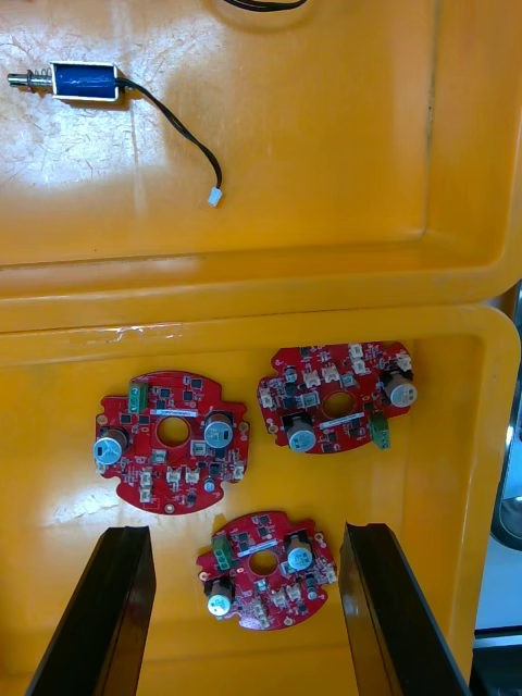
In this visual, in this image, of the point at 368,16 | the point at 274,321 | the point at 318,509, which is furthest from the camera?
the point at 318,509

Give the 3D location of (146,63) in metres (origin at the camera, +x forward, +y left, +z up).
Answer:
(0.204, 0.050, 0.132)

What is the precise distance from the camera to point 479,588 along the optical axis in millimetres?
229

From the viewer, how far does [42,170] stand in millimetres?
217

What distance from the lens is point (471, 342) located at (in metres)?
0.20

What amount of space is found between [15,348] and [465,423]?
21.0 centimetres

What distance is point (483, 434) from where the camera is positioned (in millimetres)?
201

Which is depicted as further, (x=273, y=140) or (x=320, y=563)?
(x=320, y=563)

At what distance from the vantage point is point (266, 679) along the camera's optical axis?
12.35 inches

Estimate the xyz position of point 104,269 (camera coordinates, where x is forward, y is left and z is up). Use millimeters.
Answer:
(214, 73, 34)

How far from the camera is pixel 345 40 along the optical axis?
0.20m

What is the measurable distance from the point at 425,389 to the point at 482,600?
213 mm

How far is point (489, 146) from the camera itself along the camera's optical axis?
177 millimetres

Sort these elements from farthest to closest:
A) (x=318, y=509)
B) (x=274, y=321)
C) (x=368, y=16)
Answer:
1. (x=318, y=509)
2. (x=368, y=16)
3. (x=274, y=321)

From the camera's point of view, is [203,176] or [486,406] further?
[203,176]

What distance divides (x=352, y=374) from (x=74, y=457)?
179 millimetres

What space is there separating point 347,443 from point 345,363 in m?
0.06

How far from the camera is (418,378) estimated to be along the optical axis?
253mm

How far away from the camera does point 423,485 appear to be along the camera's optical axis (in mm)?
259

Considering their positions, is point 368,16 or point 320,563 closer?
point 368,16

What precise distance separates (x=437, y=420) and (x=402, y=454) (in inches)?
2.06

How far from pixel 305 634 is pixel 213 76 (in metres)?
0.38

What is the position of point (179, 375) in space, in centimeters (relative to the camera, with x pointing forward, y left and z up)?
(25.2, 4.2, -2.3)
